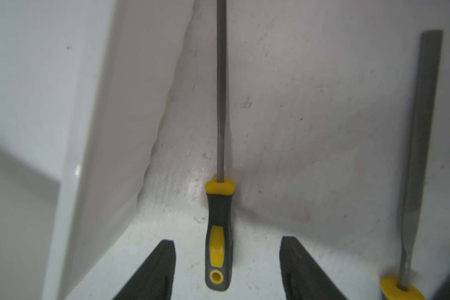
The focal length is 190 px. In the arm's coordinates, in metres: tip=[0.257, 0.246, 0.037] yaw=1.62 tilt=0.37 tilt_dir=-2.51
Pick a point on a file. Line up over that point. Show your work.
File: at (219, 215)
Where the gripper would land: (214, 223)
Error right in the image ≈ 0.002 m
Error up in the image ≈ 0.003 m
Image right, in the arm's axes = (cos(yaw), sin(yaw)) = (cos(1.62), sin(1.62)) = (-0.049, 0.999)
Image up, in the arm's axes = (-sin(yaw), cos(yaw)) = (-0.999, -0.049)
Move = error right × image right + error up × image up = 0.002 × (-0.049, 0.999) + 0.003 × (-0.999, -0.049) = (-0.003, 0.002) m
Goal = tip + move = (0.257, 0.246) + (-0.003, 0.002) = (0.254, 0.248) m
Distance to move = √((-0.003)² + 0.002²) = 0.004 m
Lined up already (within 0.02 m)? 0.004 < 0.02, so yes
